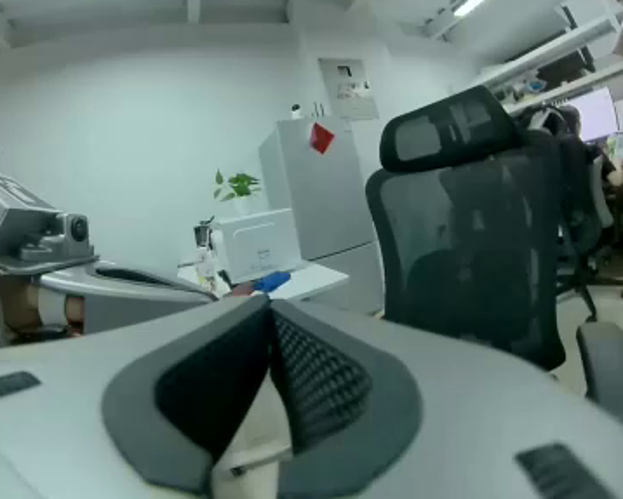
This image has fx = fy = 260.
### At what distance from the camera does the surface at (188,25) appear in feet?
4.7

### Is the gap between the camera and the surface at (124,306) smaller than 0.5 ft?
Yes

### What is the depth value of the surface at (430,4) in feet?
6.7

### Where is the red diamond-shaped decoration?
The red diamond-shaped decoration is on the front of the fridge.

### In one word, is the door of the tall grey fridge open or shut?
Shut

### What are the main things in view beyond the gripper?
Office chair, fridge, plant, white appliance, table, shelves

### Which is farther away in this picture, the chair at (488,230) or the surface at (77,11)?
surface at (77,11)

